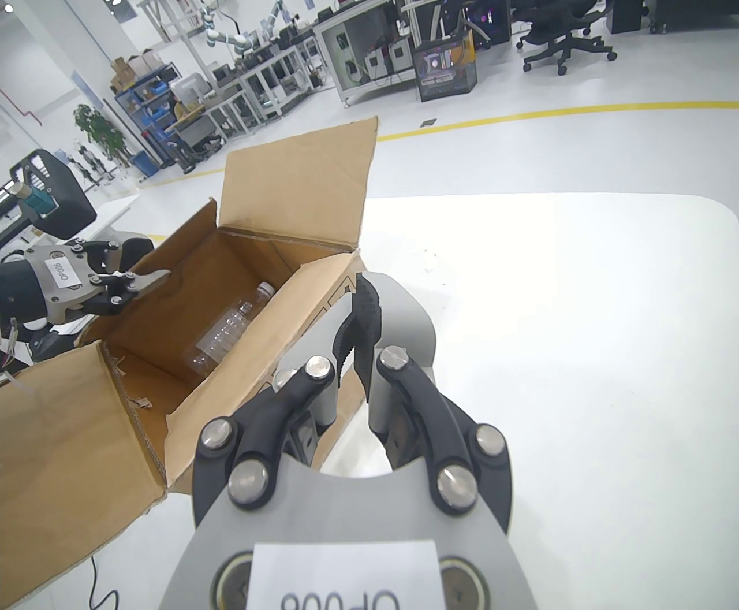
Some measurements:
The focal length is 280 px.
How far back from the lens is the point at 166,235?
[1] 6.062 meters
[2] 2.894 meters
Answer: 2
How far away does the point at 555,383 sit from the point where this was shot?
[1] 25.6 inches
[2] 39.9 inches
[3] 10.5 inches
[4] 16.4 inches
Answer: 3
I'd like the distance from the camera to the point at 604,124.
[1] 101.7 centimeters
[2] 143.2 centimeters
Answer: 2
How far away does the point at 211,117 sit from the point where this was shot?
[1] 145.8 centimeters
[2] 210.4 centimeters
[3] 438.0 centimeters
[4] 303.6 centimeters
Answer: 3
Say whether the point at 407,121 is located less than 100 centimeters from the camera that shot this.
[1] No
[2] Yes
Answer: 1
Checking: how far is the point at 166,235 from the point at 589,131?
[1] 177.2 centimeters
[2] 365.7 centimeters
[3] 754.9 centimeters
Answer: 2
